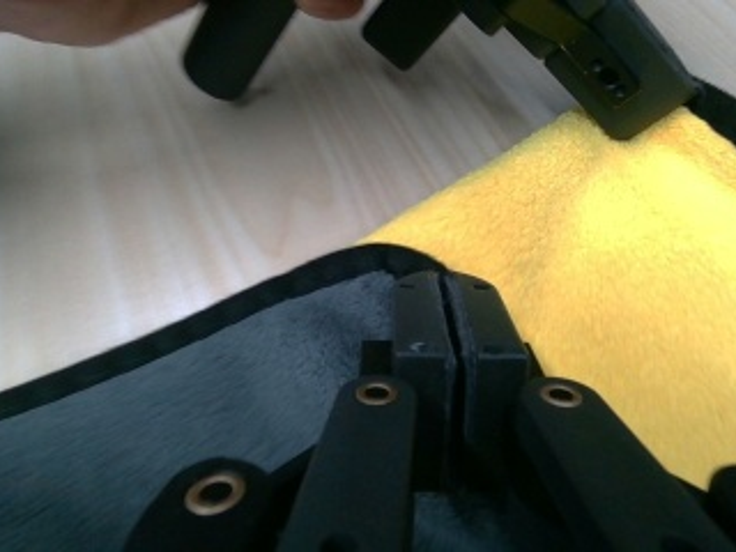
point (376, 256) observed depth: 12.8 cm
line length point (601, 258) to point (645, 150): 5.0 cm
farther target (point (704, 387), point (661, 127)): point (661, 127)
